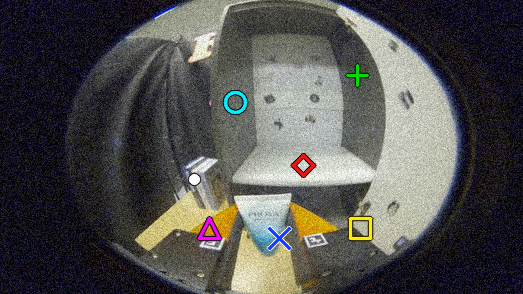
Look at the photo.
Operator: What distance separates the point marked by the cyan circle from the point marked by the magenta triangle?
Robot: ~30.3 cm
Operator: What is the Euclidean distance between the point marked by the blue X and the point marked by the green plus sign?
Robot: ~49.5 cm
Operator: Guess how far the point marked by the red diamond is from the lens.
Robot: ~31.6 cm
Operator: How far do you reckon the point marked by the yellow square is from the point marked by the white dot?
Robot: ~59.5 cm
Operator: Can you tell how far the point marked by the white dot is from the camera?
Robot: ~47.1 cm
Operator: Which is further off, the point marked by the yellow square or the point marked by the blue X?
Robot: the point marked by the yellow square
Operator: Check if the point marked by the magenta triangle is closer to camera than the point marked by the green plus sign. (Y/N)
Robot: Y
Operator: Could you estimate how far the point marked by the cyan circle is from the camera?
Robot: ~30.1 cm
